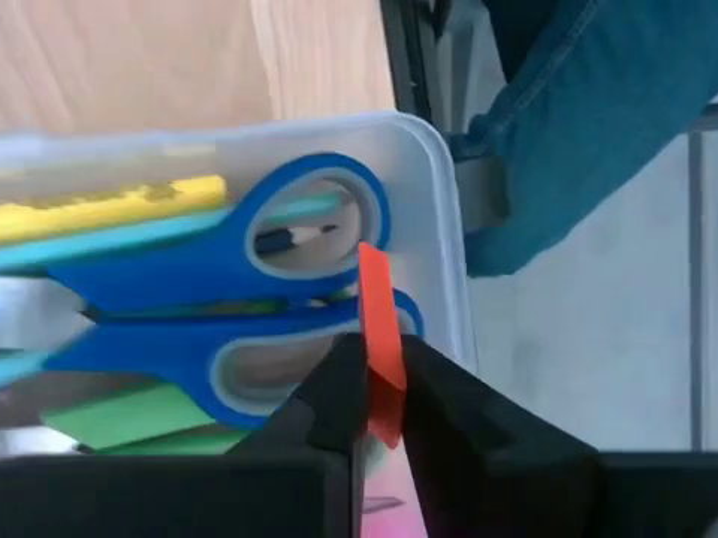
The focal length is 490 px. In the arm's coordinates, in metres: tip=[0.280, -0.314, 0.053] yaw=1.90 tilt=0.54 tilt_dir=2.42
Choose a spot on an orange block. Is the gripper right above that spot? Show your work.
Orange block: pixel (374, 341)
Going straight down, the gripper lands at: (329, 335)
Gap right in the picture: about -0.007 m, ignoring height (the point only appears right of the landing spot because of the viewpoint)
Gap up in the picture: about 0.005 m
Picture right, in the arm's axes = (cos(yaw), sin(yaw)) = (cos(1.90), sin(1.90)) = (-0.323, 0.946)
Picture up, in the arm's axes = (-sin(yaw), cos(yaw)) = (-0.946, -0.323)
Move = gap right * picture right + gap up * picture up = -0.007 * (-0.323, 0.946) + 0.005 * (-0.946, -0.323) = (-0.002, -0.008) m
Goal = tip + move = (0.280, -0.314) + (-0.002, -0.008) = (0.278, -0.322) m
Distance to move = sqrt((-0.002)^2 + (-0.008)^2) = 0.008 m
Lined up (within 0.02 m)? 0.008 < 0.02, so yes
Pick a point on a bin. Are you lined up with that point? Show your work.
Bin: pixel (433, 209)
Going straight down, the gripper lands at: (329, 335)
Gap right in the picture: about 0.031 m
Gap up in the picture: about 0.034 m
Picture right, in the arm's axes = (cos(yaw), sin(yaw)) = (cos(1.90), sin(1.90)) = (-0.323, 0.946)
Picture up, in the arm's axes = (-sin(yaw), cos(yaw)) = (-0.946, -0.323)
Move = gap right * picture right + gap up * picture up = 0.031 * (-0.323, 0.946) + 0.034 * (-0.946, -0.323) = (-0.042, 0.018) m
Goal = tip + move = (0.280, -0.314) + (-0.042, 0.018) = (0.238, -0.296) m
Distance to move = sqrt((-0.042)^2 + 0.018^2) = 0.046 m
Lined up (within 0.02 m)? 0.046 >= 0.02, so no
